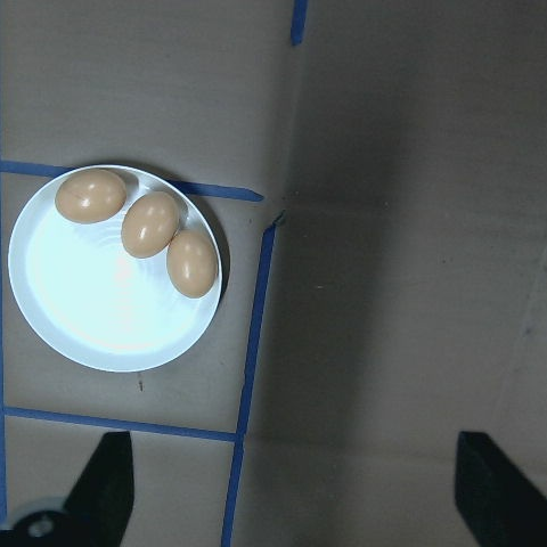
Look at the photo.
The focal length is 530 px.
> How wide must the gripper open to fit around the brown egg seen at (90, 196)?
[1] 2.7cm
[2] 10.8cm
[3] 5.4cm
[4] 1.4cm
3
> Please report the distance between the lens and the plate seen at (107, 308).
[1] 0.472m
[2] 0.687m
1
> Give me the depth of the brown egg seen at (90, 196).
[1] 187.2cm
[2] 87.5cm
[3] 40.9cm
3
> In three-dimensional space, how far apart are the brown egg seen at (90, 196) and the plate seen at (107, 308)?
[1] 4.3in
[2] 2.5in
1
